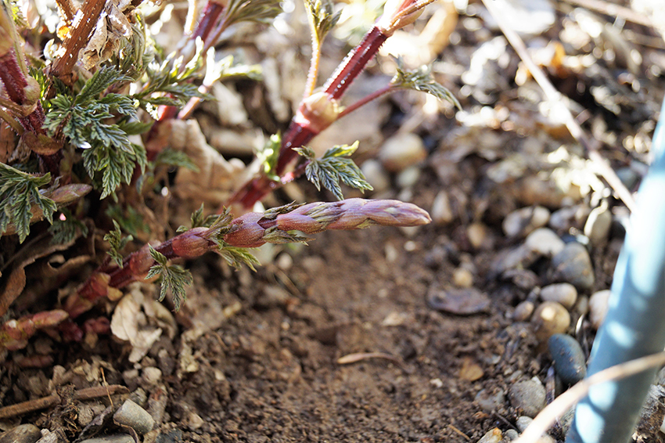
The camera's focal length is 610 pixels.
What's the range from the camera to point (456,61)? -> 363 mm.
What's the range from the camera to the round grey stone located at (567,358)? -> 216 mm.
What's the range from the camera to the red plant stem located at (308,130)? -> 223 mm.
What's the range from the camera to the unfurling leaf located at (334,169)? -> 205 mm.
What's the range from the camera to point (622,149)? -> 305 mm.
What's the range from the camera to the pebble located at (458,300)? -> 268 mm.
